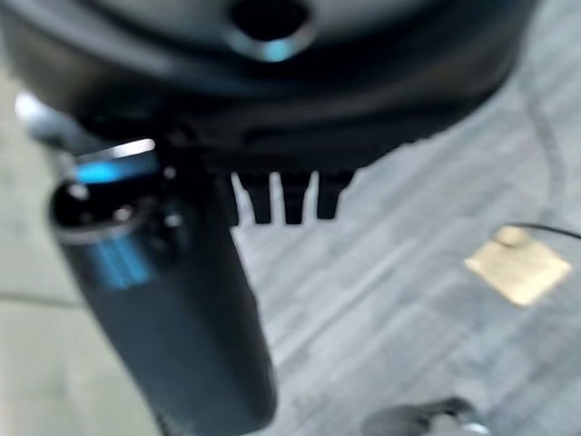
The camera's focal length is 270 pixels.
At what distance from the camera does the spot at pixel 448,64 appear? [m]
0.050 metres.

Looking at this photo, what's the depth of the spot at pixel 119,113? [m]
0.054 metres.

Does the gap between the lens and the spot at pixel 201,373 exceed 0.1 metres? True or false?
False.

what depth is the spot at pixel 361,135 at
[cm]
6.1 centimetres.

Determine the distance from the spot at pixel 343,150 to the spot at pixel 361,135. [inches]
0.3 inches.

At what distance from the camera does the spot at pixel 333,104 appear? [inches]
2.1 inches.

